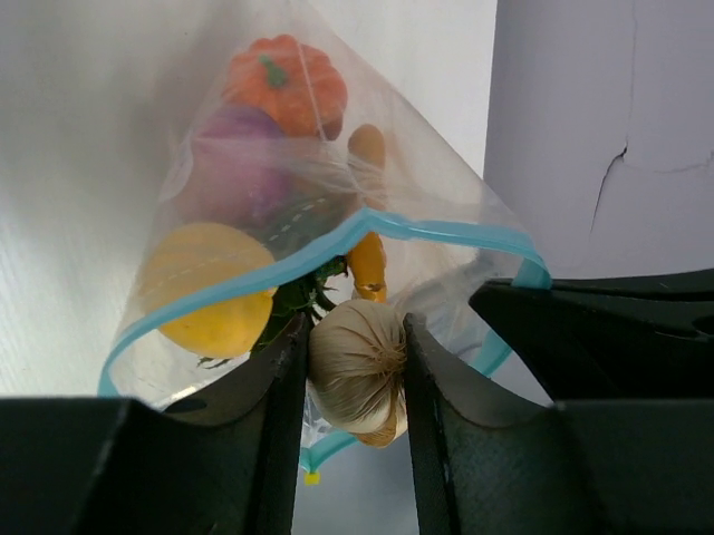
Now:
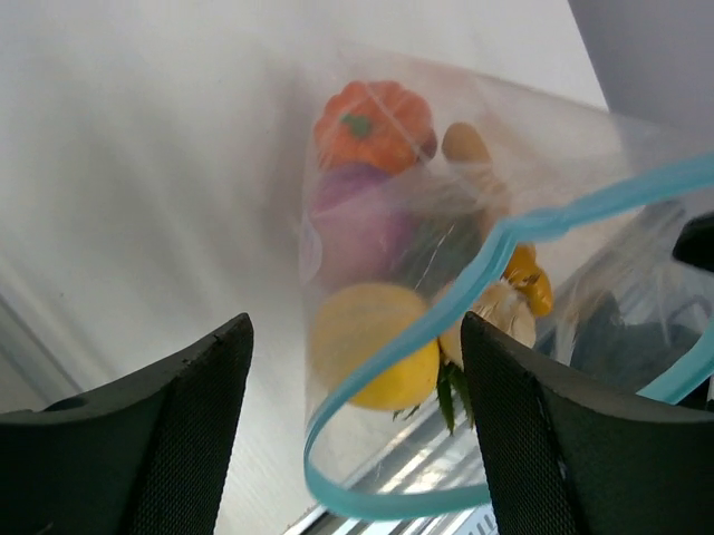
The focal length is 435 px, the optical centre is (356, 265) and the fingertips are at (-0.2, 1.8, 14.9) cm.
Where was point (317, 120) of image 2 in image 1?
[239, 51]
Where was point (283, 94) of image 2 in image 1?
[219, 3]
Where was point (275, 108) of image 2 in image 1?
[204, 11]
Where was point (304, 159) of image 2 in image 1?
[211, 81]
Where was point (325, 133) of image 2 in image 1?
[241, 66]
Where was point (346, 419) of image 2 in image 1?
[154, 345]
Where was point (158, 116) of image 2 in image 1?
out of view
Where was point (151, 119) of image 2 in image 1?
out of view
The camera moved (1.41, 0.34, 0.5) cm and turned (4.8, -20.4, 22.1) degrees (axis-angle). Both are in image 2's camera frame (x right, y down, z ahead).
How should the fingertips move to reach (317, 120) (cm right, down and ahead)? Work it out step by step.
Match in image 1: (239, 51)
Lens distortion: small
Without the rotation = (239, 51) rotated by (-4.8, 20.4, -22.1) degrees = (336, 130)
Shift in x = 336 − 317 = 19 px
Pixels from centre = 336 − 356 = -20 px
Depth = (focal length × move right − pixels from centre × move ahead) / shift = (435 × 1.41 − (-20) × 0.5) / 19 = (613.35 − (-10)) / 19 = 623.35 / 19 = 32.8 cm
Right of the camera = (x − centre x) × depth / focal length = (317 − 356) × 32.8 / 435 = -2.9 cm
Down from the camera = (y − centre y) × depth / focal length = (120 − 265) × 32.8 / 435 = -10.9 cm
Offset = (right, down, depth) − fingertips = (-2.9, -10.9, 32.8) − (-0.2, 1.8, 14.9) = (-2.7, -12.7, 17.9) cm
Between the fingers? no
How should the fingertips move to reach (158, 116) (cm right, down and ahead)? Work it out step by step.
Match in image 1: out of view, so can't triangulate
Depth by eye ≈ 29.7 cm
Right of the camera = (x − centre x) × depth / focal length = (158 − 356) × 29.7 / 435 = -13.5 cm
Down from the camera = (y − centre y) × depth / focal length = (116 − 265) × 29.7 / 435 = -10.2 cm
Offset = (right, down, depth) − fingertips = (-13.5, -10.2, 29.7) − (-0.2, 1.8, 14.9) = (-13.3, -12.0, 14.8) cm
Between the fingers? no
